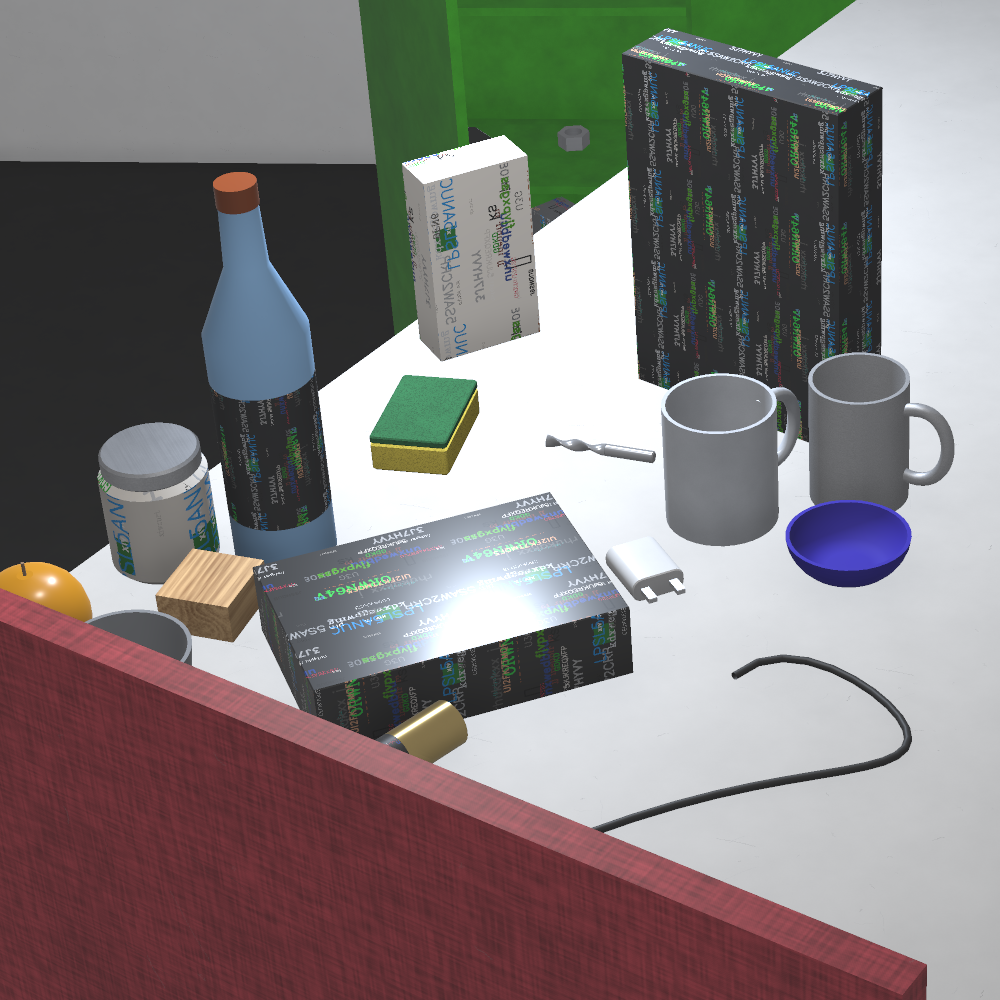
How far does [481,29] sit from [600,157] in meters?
0.255

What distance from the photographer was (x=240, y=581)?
6.274ft

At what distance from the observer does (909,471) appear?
6.469 ft

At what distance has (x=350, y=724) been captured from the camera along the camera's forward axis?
1781mm

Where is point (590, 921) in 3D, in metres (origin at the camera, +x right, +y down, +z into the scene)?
(0.038, 0.178, 1.139)

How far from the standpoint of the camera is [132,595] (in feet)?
6.436

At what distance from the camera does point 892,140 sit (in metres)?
2.486

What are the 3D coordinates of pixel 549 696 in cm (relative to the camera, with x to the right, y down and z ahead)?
(3.3, 13.3, 182.6)

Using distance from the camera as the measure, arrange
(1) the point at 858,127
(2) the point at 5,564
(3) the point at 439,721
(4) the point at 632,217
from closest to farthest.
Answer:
(3) the point at 439,721, (1) the point at 858,127, (4) the point at 632,217, (2) the point at 5,564

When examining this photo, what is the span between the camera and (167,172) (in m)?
4.427

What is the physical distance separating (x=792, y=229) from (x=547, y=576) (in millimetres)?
334

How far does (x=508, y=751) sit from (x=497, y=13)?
1950mm

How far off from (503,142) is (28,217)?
7.524ft

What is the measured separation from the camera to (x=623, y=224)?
2.386 m

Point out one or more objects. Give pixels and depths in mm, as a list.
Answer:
- box (750,214): 1996 mm

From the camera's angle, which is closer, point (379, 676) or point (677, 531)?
point (379, 676)

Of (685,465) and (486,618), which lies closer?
(486,618)

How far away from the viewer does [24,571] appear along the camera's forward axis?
6.095 feet
